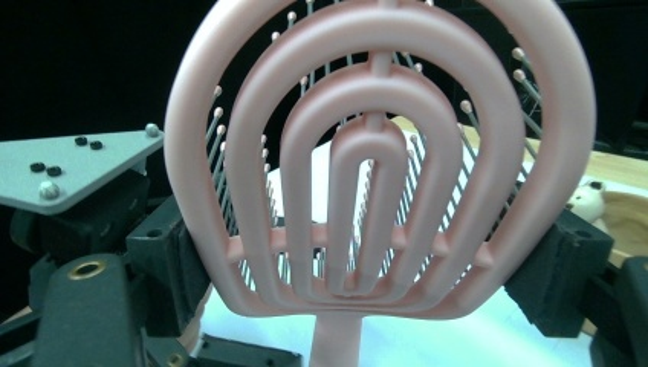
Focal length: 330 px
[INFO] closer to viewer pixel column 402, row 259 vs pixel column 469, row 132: Pixel column 402, row 259
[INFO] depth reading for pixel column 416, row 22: 5 centimeters
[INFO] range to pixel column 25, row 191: 12 centimeters
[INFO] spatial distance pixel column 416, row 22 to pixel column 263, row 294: 7 centimeters
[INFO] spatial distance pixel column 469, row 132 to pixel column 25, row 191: 53 centimeters
